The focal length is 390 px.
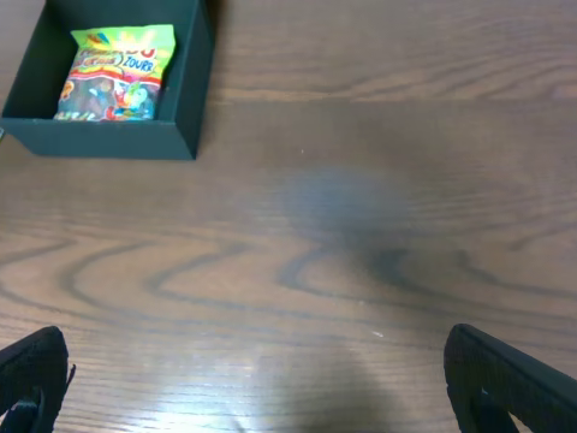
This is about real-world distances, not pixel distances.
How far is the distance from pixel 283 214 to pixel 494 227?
0.21 meters

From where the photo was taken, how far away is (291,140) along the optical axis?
452 millimetres

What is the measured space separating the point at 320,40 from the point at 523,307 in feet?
1.24

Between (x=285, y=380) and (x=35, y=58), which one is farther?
(x=35, y=58)

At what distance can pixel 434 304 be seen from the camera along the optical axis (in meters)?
0.38

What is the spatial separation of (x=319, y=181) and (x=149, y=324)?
0.23 meters

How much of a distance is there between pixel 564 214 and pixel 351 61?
28.3cm

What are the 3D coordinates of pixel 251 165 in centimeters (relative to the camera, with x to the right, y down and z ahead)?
(-4.3, -5.8, 44.1)

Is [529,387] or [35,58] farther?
[35,58]

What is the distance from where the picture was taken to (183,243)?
40.9 centimetres

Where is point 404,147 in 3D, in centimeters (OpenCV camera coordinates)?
(12.7, -7.7, 44.5)

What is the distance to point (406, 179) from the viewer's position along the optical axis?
0.43 m

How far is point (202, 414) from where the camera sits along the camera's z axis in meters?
0.35

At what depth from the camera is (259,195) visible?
42.7 cm

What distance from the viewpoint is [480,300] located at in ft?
1.26

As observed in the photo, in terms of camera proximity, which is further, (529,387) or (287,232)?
(287,232)

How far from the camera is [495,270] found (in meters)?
0.39
